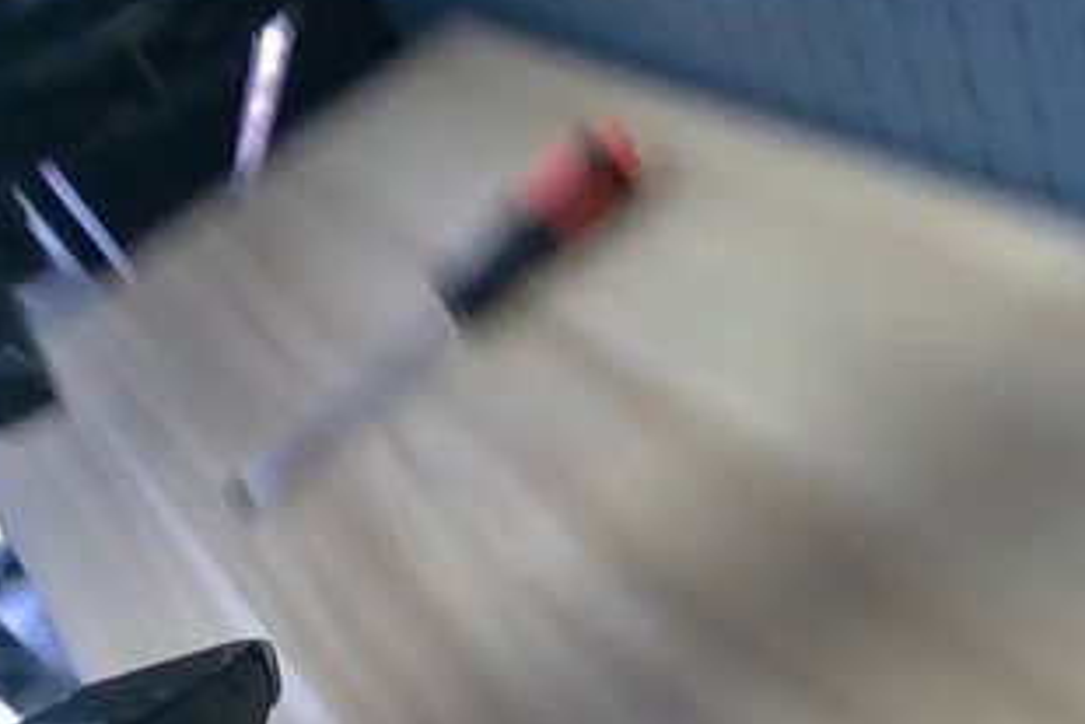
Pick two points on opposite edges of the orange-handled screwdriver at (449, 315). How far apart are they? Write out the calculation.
Actual span ≈ 17.7 cm
Edges: (254, 511), (627, 138)
Span in pixels = √((627 - 254)² + (511 - 138)²) = 528 px
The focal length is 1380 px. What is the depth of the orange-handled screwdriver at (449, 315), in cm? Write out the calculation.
Distance from the camera = focal length × actual span / span in pixels = 1380 × 17.7 / 528 = 46.3 cm
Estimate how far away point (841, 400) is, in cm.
36.4
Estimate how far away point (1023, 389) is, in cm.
34.0
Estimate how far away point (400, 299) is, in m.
0.489
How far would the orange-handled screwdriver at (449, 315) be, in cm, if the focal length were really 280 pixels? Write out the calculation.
Distance from the camera = focal length × actual span / span in pixels = 280 × 17.7 / 528 = 9.4 cm
